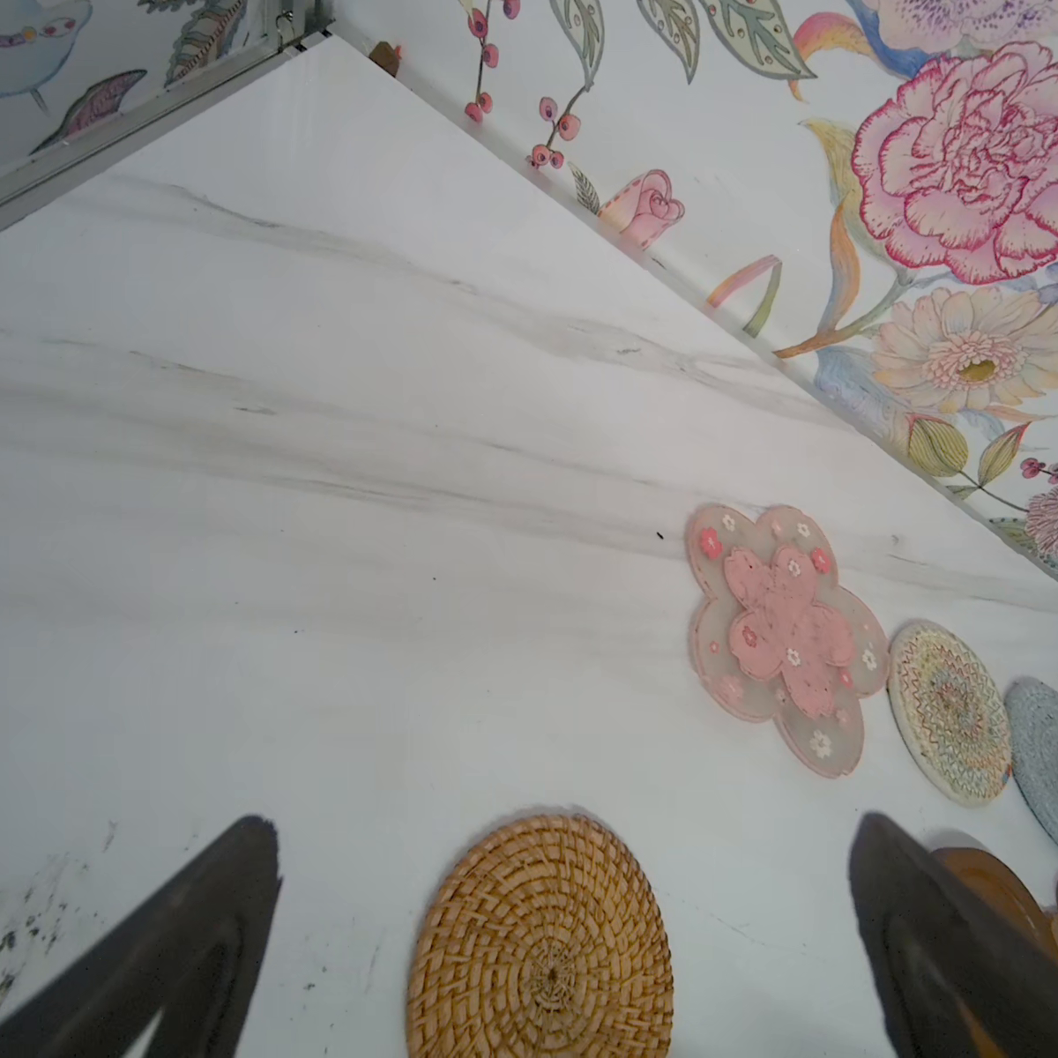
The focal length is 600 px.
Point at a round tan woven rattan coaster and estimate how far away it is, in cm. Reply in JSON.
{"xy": [540, 972], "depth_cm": 22.3}
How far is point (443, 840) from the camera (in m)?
0.231
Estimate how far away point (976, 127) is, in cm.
36.1
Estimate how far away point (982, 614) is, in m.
0.444
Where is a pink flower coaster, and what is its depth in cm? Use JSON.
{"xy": [787, 641], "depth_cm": 34.6}
